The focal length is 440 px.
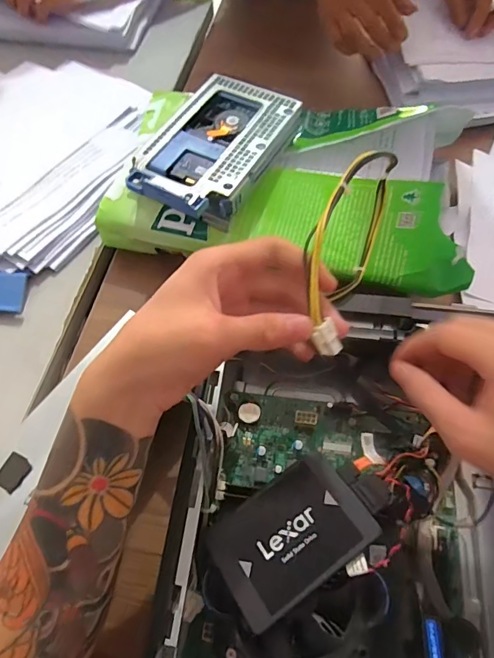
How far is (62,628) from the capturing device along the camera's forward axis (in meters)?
0.251

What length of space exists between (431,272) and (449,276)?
0.053ft

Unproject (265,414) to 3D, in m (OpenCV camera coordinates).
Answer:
(0.017, 0.078, 0.400)

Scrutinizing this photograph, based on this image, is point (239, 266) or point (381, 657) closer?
point (239, 266)

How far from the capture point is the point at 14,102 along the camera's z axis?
610 mm

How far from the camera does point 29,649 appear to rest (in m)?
0.244

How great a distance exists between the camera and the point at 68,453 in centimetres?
24.7

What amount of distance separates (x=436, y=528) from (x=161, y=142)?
1.419 feet

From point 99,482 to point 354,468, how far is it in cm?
16.7

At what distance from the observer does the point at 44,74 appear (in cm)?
65.4

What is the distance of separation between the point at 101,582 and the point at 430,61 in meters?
0.703

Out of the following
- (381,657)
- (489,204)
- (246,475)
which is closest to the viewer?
(381,657)

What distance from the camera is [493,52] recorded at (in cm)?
60.3

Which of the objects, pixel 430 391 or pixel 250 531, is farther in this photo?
pixel 250 531

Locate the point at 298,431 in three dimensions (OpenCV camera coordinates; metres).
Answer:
(0.045, 0.091, 0.392)

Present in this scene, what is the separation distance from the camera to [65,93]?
0.643 metres

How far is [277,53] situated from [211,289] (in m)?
0.652

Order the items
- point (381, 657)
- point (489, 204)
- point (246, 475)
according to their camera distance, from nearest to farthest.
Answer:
point (381, 657), point (246, 475), point (489, 204)

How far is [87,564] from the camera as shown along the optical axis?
0.254 meters

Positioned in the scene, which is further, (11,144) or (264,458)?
(11,144)

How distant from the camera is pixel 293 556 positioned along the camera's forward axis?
0.280 m

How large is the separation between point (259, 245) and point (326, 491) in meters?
0.171

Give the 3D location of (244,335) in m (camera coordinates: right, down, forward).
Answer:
(-0.001, 0.003, 0.234)
